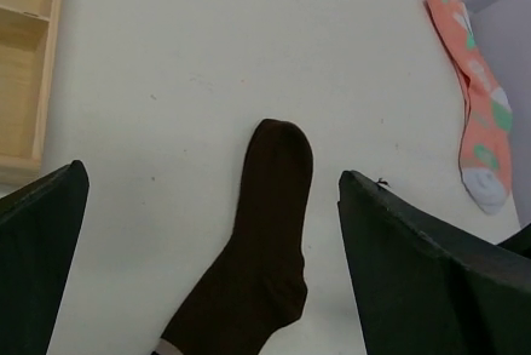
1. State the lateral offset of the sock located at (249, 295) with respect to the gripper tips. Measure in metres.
Estimate: 0.022 metres right.
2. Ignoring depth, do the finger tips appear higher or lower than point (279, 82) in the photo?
The finger tips are lower in the photo.
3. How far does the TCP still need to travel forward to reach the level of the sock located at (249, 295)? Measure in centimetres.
Around 6.4 centimetres to go.
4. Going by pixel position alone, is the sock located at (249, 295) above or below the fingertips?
In the camera image, the sock located at (249, 295) is below the fingertips.
